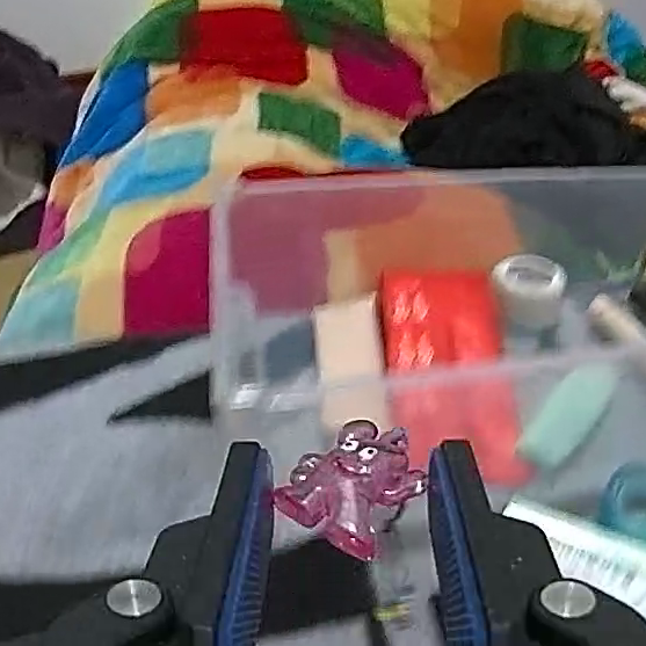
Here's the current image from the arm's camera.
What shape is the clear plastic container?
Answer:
Rectangular
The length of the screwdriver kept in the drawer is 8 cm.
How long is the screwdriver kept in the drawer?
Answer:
8 cm
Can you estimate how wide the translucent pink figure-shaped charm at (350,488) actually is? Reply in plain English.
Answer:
Close to 20 mm.
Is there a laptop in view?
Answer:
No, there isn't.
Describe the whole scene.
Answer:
A gripper with two black and blue jaws is at a small translucent pink figure with a face. Behind it, a clear plastic bin holding a red item and other small objects sits on grey and black fabric. A multicoloured patterned cloth and some dark fabric are in the background.
